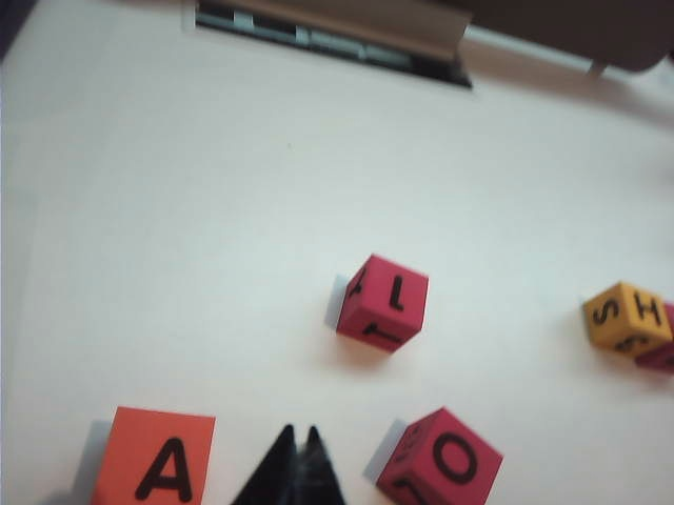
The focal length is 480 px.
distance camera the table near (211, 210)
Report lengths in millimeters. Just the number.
399
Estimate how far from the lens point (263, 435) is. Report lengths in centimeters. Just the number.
31.5
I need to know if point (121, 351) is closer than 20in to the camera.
yes
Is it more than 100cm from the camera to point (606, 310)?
no
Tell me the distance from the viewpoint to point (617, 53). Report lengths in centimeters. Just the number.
81.7
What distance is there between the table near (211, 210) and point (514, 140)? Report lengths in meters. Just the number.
0.427
